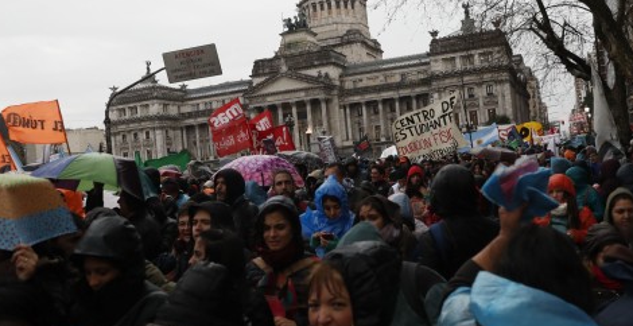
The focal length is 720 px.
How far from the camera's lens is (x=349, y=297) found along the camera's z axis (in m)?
2.74

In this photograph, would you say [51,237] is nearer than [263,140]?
Yes

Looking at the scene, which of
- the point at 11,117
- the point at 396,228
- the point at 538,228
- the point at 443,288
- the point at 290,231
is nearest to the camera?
the point at 538,228

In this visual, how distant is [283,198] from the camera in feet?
14.7

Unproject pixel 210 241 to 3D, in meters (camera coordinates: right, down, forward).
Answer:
(-0.56, 0.42, 3.80)

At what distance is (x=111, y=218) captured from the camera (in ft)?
10.9

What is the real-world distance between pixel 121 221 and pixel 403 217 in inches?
124

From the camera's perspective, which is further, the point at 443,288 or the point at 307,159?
the point at 307,159

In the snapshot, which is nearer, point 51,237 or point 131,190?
point 51,237

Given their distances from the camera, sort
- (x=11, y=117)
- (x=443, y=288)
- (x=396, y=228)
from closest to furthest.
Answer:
(x=443, y=288), (x=396, y=228), (x=11, y=117)

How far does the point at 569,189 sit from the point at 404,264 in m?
3.19

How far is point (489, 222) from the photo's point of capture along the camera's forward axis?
4.20 meters

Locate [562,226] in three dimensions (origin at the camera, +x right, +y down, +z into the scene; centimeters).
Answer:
(199, 52, 581)

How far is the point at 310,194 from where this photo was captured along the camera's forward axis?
1205cm

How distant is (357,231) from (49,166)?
419 cm

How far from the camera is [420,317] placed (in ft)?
10.5

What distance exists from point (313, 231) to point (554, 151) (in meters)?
25.8

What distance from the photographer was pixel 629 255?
2.68 m

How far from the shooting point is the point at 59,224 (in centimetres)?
419

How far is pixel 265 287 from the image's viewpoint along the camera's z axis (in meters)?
4.01

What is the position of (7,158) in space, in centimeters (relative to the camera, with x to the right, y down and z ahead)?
(-494, -8, 1148)

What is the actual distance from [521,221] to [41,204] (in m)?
2.66

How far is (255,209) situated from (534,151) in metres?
22.9
